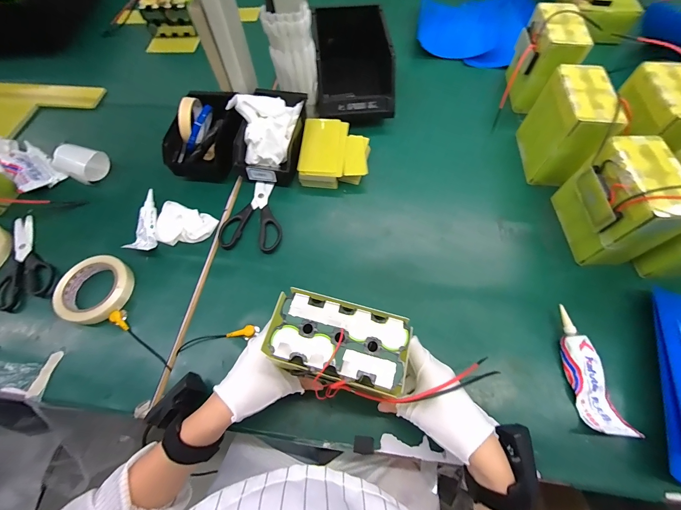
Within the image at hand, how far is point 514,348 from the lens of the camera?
43.8cm

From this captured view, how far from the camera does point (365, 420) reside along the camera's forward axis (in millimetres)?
402

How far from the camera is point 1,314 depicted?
1.634ft

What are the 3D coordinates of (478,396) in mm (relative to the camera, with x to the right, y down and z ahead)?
(187, 193, 408)

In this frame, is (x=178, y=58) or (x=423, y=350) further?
(x=178, y=58)

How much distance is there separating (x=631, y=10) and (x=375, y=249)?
0.902 meters

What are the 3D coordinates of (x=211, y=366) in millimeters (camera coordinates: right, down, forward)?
(-186, 161, 434)

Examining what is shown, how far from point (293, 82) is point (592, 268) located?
2.041ft

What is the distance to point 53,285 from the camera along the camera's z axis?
50.4 centimetres

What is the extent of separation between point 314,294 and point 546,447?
1.199ft

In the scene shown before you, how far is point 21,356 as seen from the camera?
46.9cm

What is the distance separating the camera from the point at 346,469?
484mm

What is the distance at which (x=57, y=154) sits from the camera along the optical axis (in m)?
0.596

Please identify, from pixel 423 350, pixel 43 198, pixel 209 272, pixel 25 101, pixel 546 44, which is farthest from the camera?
pixel 25 101

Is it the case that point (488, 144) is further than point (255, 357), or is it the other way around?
point (488, 144)

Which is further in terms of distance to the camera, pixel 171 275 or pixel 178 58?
pixel 178 58

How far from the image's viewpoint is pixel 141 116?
0.798m

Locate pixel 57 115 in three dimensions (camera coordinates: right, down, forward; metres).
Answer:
(-0.704, -0.348, 0.750)

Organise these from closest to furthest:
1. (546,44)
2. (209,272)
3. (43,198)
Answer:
(209,272) < (546,44) < (43,198)

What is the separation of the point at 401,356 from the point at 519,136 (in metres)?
0.566

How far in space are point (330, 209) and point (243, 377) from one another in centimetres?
32.4

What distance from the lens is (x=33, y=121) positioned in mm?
740

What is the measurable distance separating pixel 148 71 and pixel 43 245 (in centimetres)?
55.4
